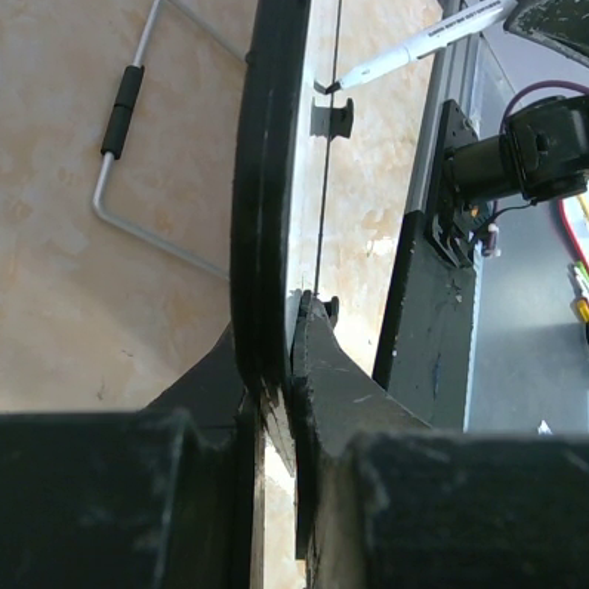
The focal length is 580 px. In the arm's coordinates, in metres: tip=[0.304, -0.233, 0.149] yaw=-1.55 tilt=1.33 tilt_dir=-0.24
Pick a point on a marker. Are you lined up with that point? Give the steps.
Marker: at (478, 17)
Spot straight below the gripper: (41, 365)
Error right in the image ≈ 0.080 m
Error up in the image ≈ 0.125 m
Image right, in the arm's axes = (cos(yaw), sin(yaw)) = (cos(-1.55), sin(-1.55)) = (0.021, -1.000)
Image up, in the arm's axes = (-sin(yaw), cos(yaw)) = (1.000, 0.021)
Move = error right * image right + error up * image up = 0.080 * (0.021, -1.000) + 0.125 * (1.000, 0.021) = (0.127, -0.077) m
Target = tip + move = (0.304, -0.233) + (0.127, -0.077) = (0.431, -0.310) m
Length of the move = sqrt(0.127^2 + (-0.077)^2) = 0.149 m
Lined up (within 0.02 m)? 0.149 >= 0.02, so no
